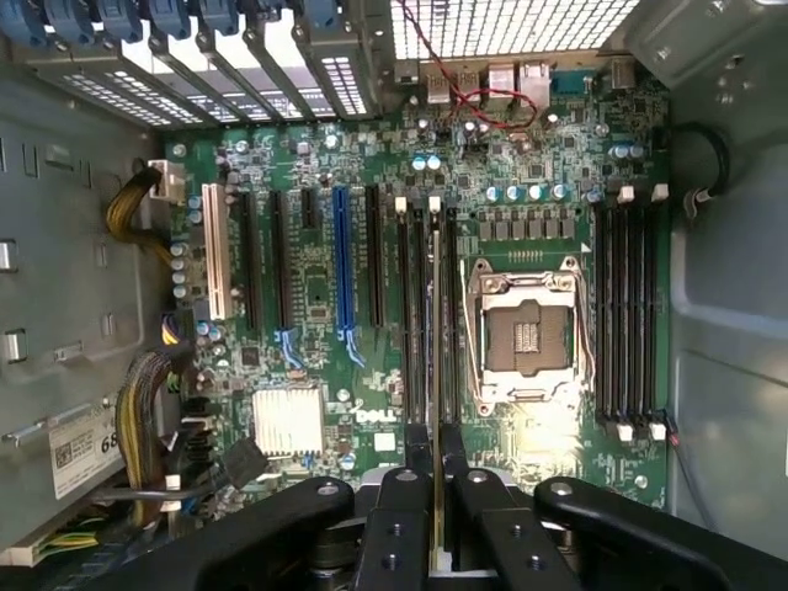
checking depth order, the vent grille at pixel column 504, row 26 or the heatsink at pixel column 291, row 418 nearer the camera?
the vent grille
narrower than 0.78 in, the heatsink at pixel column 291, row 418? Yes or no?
no
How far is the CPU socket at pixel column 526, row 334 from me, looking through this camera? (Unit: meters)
about 0.311 m
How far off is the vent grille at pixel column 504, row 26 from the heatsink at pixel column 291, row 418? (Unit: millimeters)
about 257 mm
